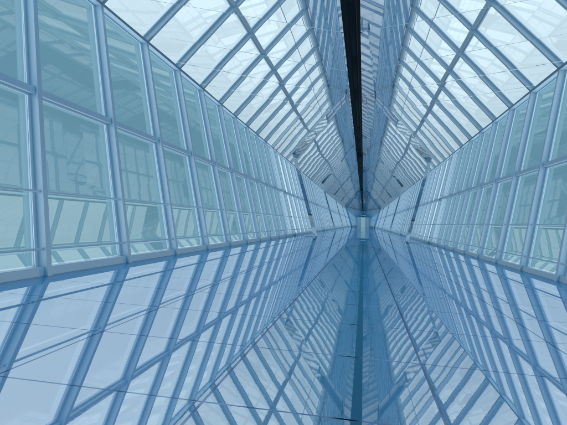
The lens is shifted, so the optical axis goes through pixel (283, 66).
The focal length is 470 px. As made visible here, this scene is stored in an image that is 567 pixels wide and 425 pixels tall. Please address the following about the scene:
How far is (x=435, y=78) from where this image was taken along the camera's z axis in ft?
33.7

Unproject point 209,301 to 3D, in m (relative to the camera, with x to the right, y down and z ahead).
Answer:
(-0.69, 2.19, 4.37)

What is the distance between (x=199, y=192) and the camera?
11444mm

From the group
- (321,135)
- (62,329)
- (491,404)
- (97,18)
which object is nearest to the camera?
(491,404)

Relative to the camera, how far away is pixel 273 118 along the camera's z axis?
16503 mm

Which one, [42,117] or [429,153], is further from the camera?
[429,153]

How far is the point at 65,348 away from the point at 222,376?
3.25 ft

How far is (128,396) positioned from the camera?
2.02 m

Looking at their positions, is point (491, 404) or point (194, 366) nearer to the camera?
point (491, 404)

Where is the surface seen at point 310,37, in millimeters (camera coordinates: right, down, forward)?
(456, -485, 7800)

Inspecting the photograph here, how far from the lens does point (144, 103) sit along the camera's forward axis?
37.2 meters

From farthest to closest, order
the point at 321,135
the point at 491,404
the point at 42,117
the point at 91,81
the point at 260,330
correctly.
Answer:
1. the point at 91,81
2. the point at 321,135
3. the point at 42,117
4. the point at 260,330
5. the point at 491,404

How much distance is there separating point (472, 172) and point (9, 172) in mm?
39658

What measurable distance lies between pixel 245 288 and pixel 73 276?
203cm

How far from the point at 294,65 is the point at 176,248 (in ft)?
14.1

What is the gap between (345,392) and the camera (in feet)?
7.27

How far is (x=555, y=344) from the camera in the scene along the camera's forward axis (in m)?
3.41

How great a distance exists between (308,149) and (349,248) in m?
8.06

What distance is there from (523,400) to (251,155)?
1777 cm

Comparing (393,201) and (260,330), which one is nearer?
(260,330)

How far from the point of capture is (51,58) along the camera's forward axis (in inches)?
1782

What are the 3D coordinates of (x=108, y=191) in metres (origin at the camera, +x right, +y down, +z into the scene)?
(-12.92, 9.23, 34.66)

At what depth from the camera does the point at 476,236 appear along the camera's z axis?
25.2 metres
